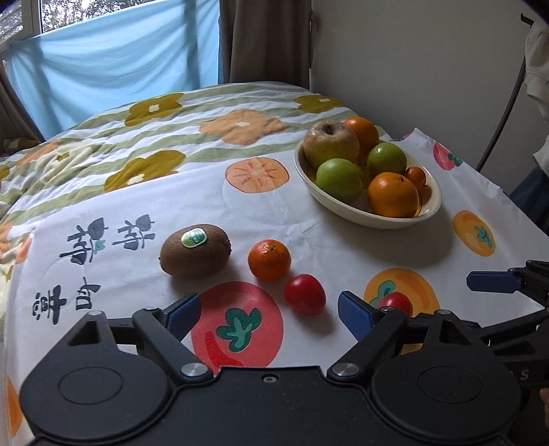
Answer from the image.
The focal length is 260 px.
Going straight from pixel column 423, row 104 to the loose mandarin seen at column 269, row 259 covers 96 cm.
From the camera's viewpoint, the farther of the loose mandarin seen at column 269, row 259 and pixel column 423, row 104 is pixel column 423, row 104.
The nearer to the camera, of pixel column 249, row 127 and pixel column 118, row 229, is pixel column 118, row 229.
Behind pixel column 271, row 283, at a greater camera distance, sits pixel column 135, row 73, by 86 cm.
